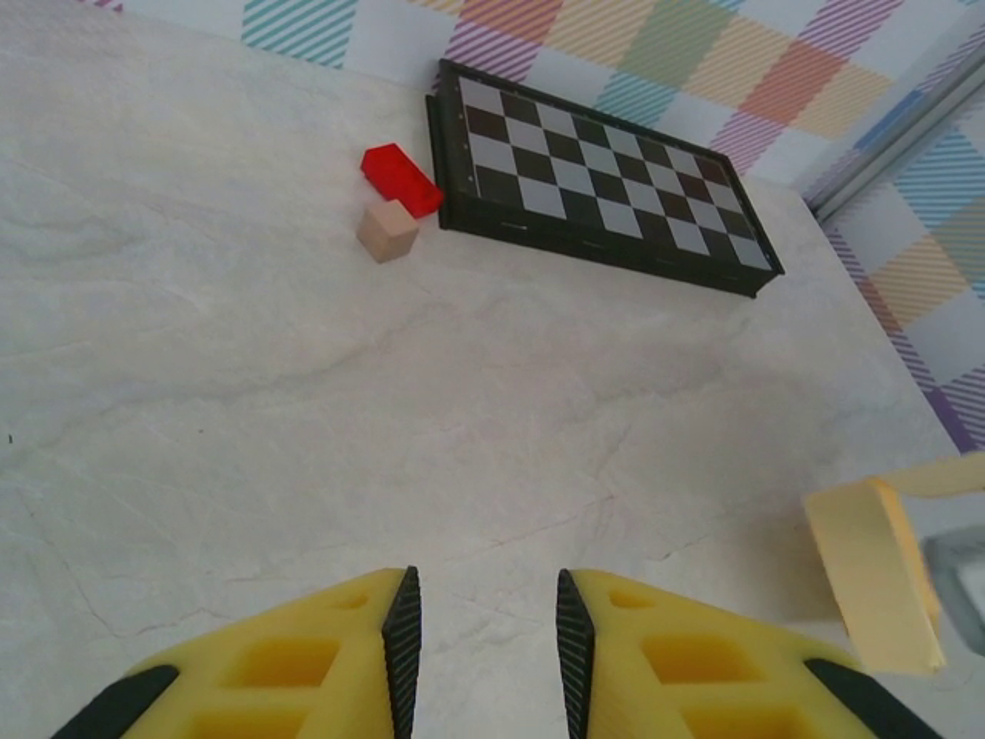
Please tell me how long the red block at (391, 173) is.
[A] 0.069m [B] 0.044m
A
To pick up the red block at (391, 173), how wide is it across?
[A] 0.073m [B] 0.018m [C] 0.036m
C
Depth to the small tan block at (388, 230), please.
[A] 0.906m [B] 0.429m [C] 0.204m
B
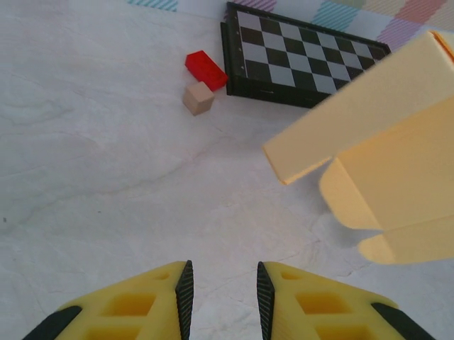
Depth to the small tan block at (199, 97), please.
[A] 0.374m [B] 0.794m
A
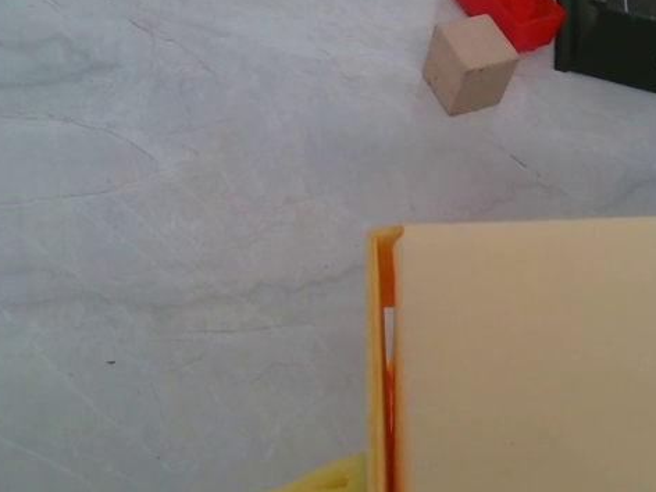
Depth to the small tan block, please.
[A] 0.239m [B] 0.153m
A
